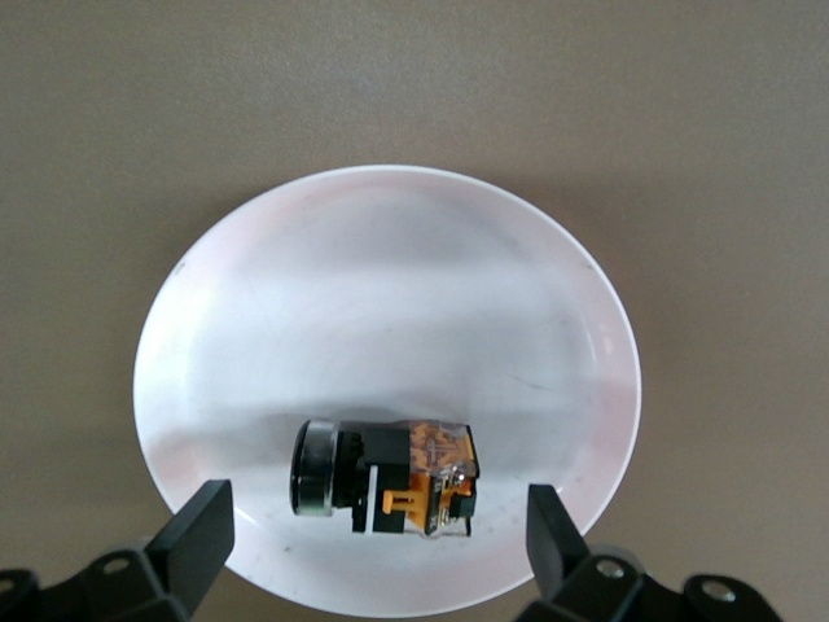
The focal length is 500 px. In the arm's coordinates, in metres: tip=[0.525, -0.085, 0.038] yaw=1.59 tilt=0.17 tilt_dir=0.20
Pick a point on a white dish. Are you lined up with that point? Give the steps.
White dish: at (364, 292)
Spot straight below the gripper: (385, 479)
Offset right in the picture ~ -0.007 m
Offset up in the picture ~ 0.059 m
Picture right, in the arm's axes = (cos(yaw), sin(yaw)) = (cos(1.59), sin(1.59)) = (-0.019, 1.000)
Picture up, in the arm's axes = (-sin(yaw), cos(yaw)) = (-1.000, -0.019)
Move = offset right * picture right + offset up * picture up = -0.007 * (-0.019, 1.000) + 0.059 * (-1.000, -0.019) = (-0.059, -0.008) m
Target = tip + move = (0.525, -0.085) + (-0.059, -0.008) = (0.466, -0.093) m
Length of the move = sqrt((-0.059)**2 + (-0.008)**2) = 0.060 m
Lined up (within 0.02 m)? 0.060 >= 0.02, so no
